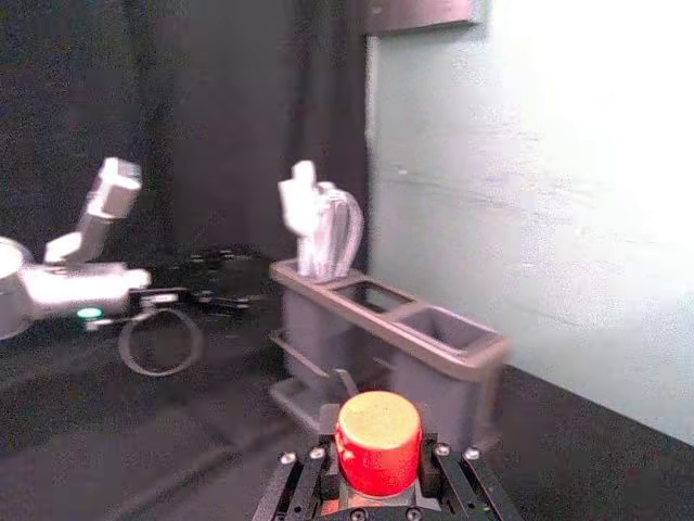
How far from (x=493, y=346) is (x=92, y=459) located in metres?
0.368

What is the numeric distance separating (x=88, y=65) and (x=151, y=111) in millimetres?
123

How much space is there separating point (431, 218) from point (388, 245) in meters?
0.149

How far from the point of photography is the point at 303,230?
40.3 cm

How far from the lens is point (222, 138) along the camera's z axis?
0.901 m

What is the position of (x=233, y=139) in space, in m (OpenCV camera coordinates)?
(-0.241, -0.261, 0.913)

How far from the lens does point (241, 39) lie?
84.3 centimetres

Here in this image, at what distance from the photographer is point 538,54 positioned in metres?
0.728

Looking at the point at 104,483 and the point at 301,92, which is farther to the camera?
the point at 301,92

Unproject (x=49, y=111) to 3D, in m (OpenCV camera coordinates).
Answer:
(-0.498, -0.252, 0.709)

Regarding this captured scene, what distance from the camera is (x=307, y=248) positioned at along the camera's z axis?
0.414 m

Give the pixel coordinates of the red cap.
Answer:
[378,440]

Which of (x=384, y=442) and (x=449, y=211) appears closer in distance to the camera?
(x=384, y=442)

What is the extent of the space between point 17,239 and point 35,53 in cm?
31.6

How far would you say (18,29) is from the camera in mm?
655

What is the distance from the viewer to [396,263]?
106.5 centimetres

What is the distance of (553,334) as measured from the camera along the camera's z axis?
0.821 meters

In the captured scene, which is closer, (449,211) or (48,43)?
(48,43)
